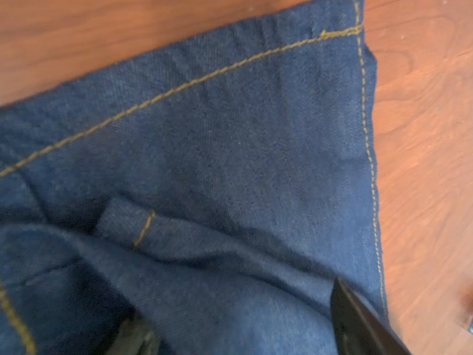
gripper to the jeans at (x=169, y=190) move?? left right up down fwd back
Tell me briefly. Roughly 1.1 inches left, 1.5 inches up and 0.4 inches forward.
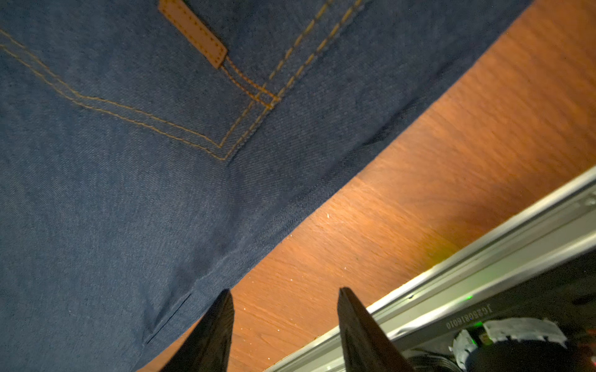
gripper to the jeans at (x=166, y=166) move?? left right up down fwd back
Tell me briefly. Roughly 2.6 inches left, 1.6 inches up and 2.0 inches forward.
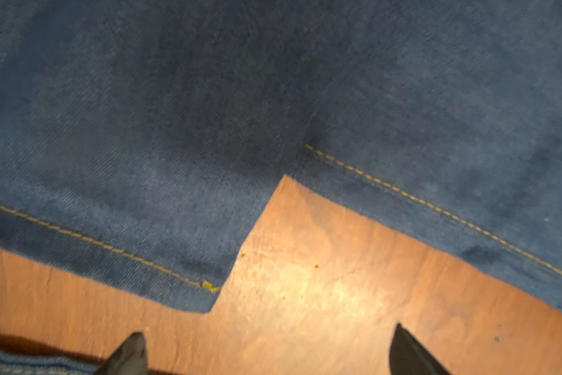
gripper to the dark blue denim jeans at (x=447, y=48) move?? left right up down fwd back
Tell me briefly. Roughly 2.8 inches right, 2.8 inches up and 2.5 inches forward.
